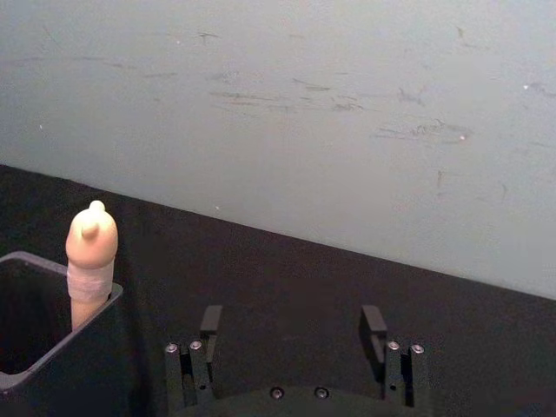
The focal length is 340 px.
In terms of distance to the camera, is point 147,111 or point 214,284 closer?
point 214,284

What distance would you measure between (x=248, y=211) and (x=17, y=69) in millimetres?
373

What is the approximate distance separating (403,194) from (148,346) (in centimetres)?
29.4

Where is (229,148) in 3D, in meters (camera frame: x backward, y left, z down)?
(-0.417, 0.056, -0.074)

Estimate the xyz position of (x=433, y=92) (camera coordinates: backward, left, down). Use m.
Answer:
(-0.324, -0.150, -0.111)

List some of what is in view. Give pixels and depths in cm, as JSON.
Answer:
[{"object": "spoon", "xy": [90, 252], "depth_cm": 12.2}]

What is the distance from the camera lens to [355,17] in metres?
0.32

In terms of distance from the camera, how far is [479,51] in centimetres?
30.0

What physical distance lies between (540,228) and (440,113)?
6.28 inches

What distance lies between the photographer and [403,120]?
343 mm

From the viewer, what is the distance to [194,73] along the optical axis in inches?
15.39

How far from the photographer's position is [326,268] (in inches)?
14.83

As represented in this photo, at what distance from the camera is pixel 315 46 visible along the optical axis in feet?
1.11

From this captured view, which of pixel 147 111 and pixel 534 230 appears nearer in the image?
pixel 534 230

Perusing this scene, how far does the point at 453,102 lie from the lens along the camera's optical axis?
1.061ft

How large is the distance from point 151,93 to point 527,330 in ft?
1.57

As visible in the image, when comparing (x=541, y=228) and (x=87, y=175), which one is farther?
(x=87, y=175)

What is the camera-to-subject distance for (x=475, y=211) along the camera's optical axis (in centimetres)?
36.0
